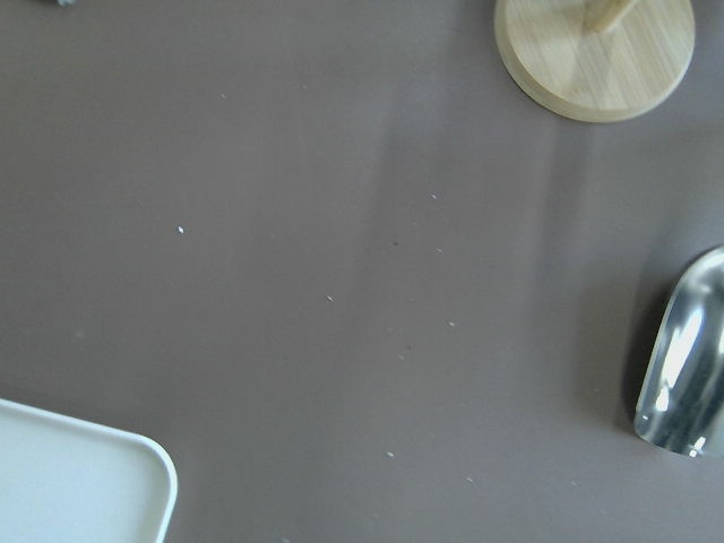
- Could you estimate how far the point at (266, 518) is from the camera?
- That's 33.9 cm.
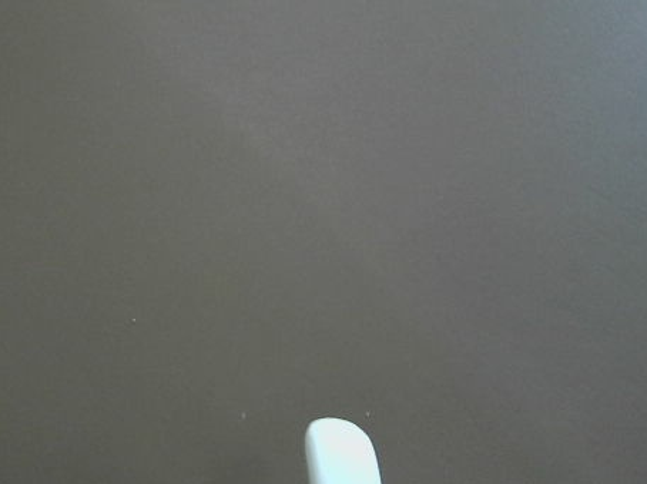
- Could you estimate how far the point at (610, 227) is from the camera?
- That's 25.4 cm.
